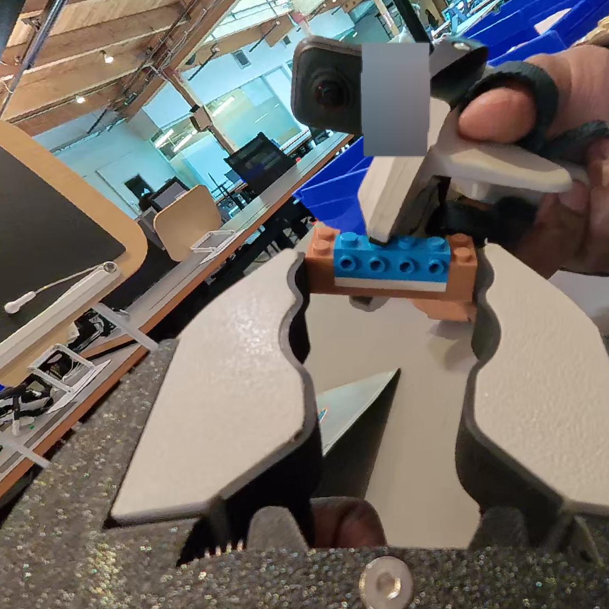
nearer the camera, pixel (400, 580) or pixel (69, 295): Pixel (400, 580)
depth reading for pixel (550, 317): 8.8 cm
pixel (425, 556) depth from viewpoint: 5.3 cm
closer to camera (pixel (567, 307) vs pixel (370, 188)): Pixel (567, 307)
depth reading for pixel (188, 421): 8.0 cm
